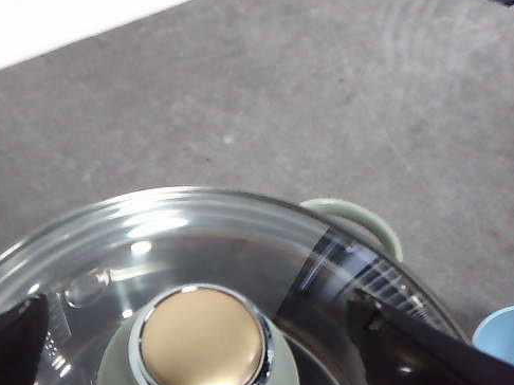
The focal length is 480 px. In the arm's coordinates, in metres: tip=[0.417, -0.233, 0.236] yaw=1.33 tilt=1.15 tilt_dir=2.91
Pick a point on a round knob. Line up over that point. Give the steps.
Round knob: at (200, 350)
Where the gripper would land: (199, 358)
Offset right in the picture ≈ 0.000 m
Offset up in the picture ≈ 0.003 m
Picture right, in the arm's axes = (cos(yaw), sin(yaw)) = (cos(1.33), sin(1.33)) = (0.238, 0.971)
Picture up, in the arm's axes = (-sin(yaw), cos(yaw)) = (-0.971, 0.238)
Move = offset right × picture right + offset up × picture up = 0.000 × (0.238, 0.971) + 0.003 × (-0.971, 0.238) = (-0.003, 0.001) m
New position = tip + move = (0.417, -0.233) + (-0.003, 0.001) = (0.414, -0.232) m
Length of the move = √((-0.003)² + 0.001²) = 0.003 m
Lined up before moving (within 0.02 m)? 0.003 < 0.02, so yes
